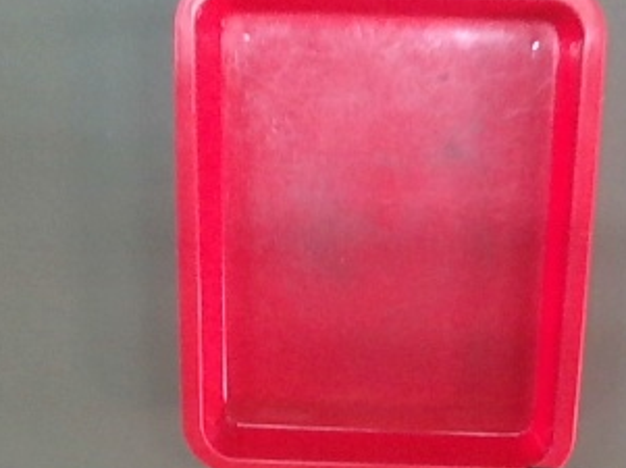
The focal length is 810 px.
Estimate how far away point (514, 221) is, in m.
0.540
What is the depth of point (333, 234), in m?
0.543
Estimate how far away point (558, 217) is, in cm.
53.1
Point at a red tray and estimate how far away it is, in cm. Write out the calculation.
Location: (389, 130)
Opposite edges: (180, 220), (589, 233)
Apparent span = √((589 − 180)² + (233 − 220)²) = 409 px
Physical span ≈ 26.3 cm
Depth = focal length × physical span ÷ apparent span = 810 × 26.3 ÷ 409 = 52.1 cm
